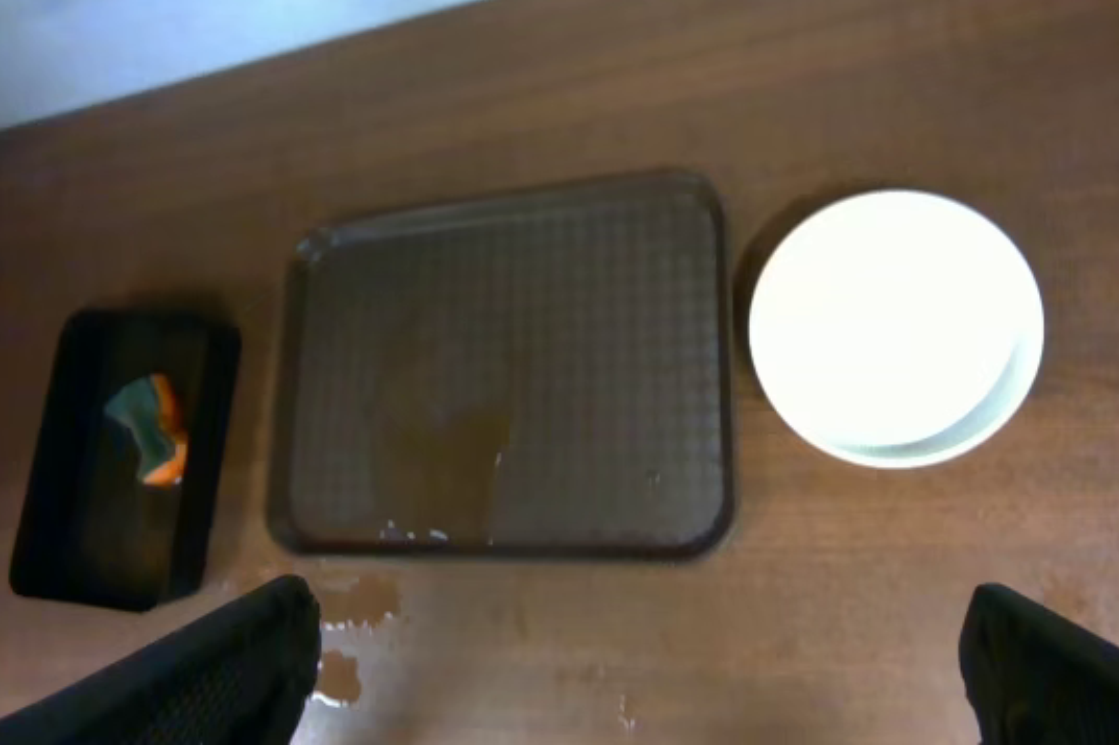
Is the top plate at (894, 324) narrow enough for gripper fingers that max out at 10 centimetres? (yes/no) no
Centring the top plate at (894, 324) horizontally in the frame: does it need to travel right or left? left
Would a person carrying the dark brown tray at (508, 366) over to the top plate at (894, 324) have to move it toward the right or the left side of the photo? right
